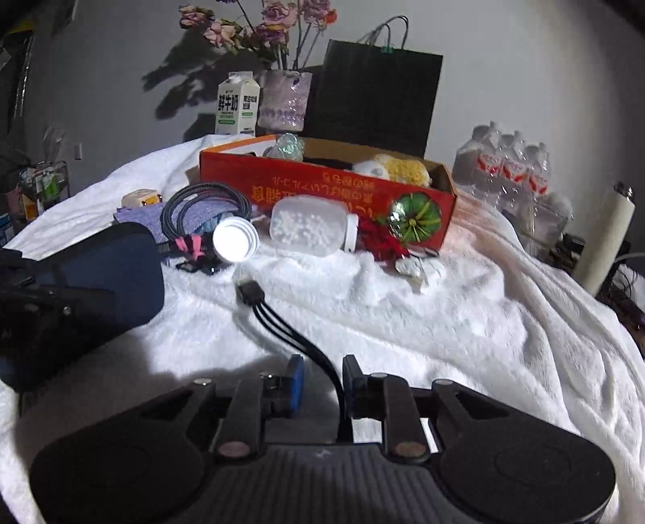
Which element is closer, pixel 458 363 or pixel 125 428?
pixel 125 428

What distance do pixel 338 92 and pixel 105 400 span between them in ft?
2.113

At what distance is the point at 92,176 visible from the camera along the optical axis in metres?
1.079

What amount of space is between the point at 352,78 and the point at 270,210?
1.279 feet

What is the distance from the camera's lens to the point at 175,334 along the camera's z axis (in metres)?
0.181

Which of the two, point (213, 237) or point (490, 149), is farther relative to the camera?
point (490, 149)

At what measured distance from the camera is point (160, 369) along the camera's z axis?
0.158 m

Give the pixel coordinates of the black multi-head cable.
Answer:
(282,327)

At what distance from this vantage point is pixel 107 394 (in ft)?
0.445

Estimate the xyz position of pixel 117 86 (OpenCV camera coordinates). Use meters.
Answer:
(-0.846, -0.839, 0.790)

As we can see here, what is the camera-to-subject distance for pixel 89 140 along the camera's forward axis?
38.52 inches

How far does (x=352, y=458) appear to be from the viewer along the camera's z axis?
0.176ft

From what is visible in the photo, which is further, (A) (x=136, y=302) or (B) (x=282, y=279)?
(B) (x=282, y=279)

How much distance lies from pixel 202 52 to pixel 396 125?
673 millimetres

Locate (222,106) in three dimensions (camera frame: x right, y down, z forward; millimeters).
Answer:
(-231, -417, 559)

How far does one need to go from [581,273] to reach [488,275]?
277 mm

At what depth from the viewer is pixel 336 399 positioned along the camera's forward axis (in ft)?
0.526

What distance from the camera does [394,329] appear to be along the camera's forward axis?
0.679 ft
